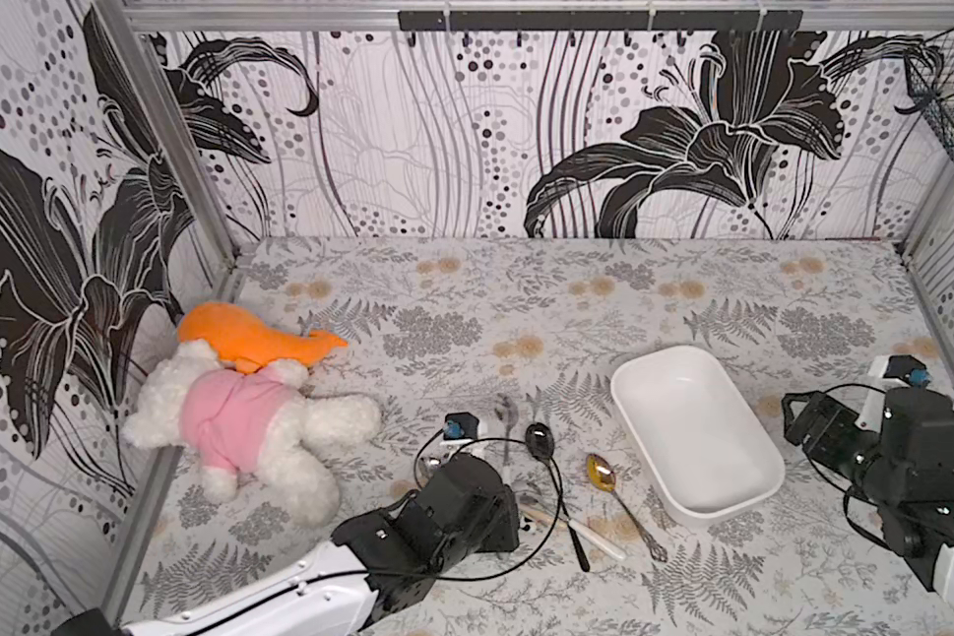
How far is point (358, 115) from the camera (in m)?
1.079
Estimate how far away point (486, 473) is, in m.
0.668
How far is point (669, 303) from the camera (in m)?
1.163
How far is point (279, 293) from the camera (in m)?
1.178
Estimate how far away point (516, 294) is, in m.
1.176
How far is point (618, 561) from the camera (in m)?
0.889
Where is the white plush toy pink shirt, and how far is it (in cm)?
(233, 395), 93.6 cm
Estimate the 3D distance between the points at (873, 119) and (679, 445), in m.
0.587
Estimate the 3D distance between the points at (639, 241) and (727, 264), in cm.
15.3
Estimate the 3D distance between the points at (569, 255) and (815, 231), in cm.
43.8
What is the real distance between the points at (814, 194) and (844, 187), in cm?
4.7
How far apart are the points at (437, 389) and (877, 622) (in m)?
0.638
